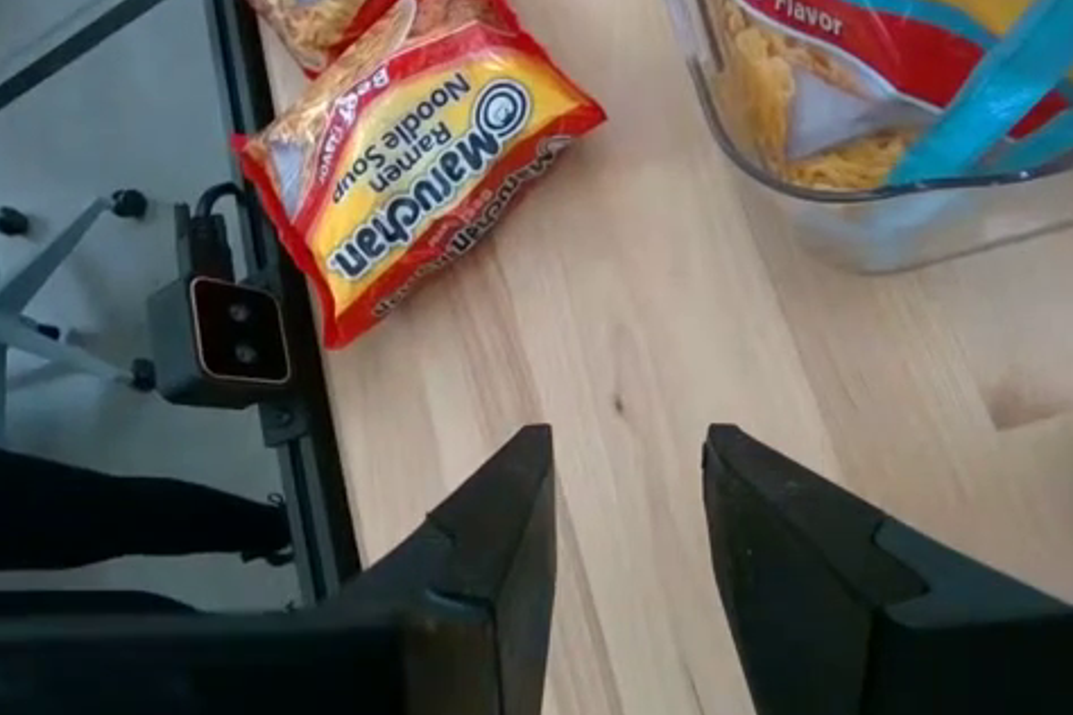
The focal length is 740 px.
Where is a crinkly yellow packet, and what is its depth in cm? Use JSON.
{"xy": [438, 118], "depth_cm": 27.4}
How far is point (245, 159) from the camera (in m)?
0.327
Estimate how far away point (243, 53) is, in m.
0.369
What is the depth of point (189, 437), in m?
1.453
